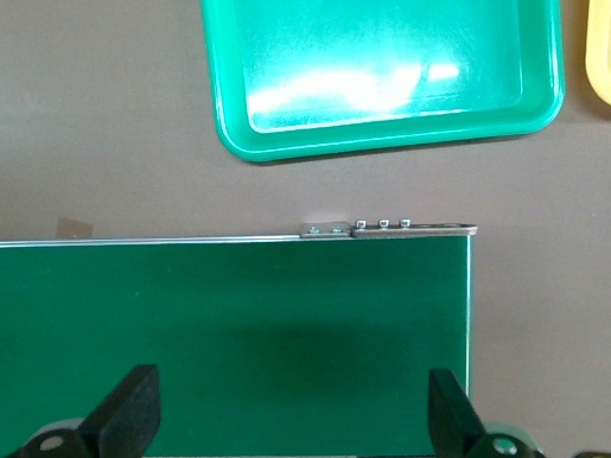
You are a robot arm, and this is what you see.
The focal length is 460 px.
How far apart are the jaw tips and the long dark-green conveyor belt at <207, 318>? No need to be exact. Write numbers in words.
sixteen centimetres
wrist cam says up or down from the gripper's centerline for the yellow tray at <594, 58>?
up
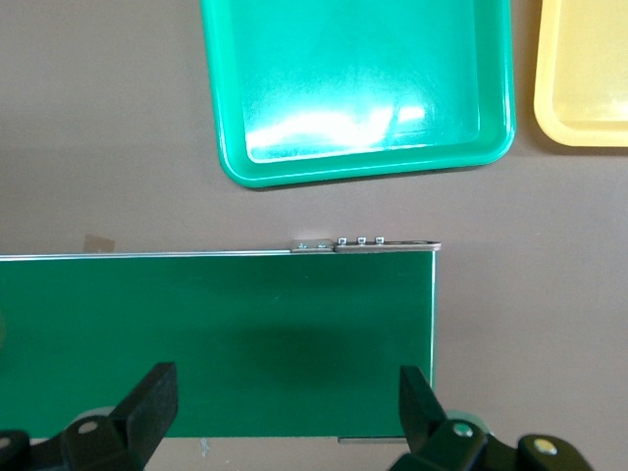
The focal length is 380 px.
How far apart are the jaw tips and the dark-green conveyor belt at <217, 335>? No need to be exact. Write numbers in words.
fifteen centimetres
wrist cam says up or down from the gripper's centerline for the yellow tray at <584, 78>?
up
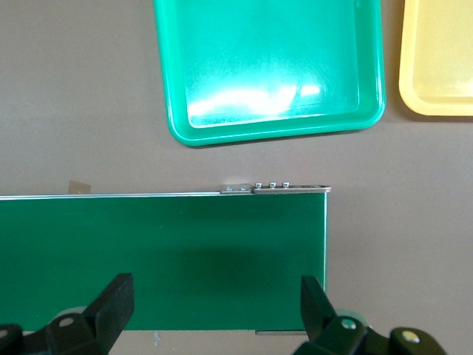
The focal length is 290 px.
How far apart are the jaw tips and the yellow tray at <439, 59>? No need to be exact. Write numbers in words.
thirty-seven centimetres
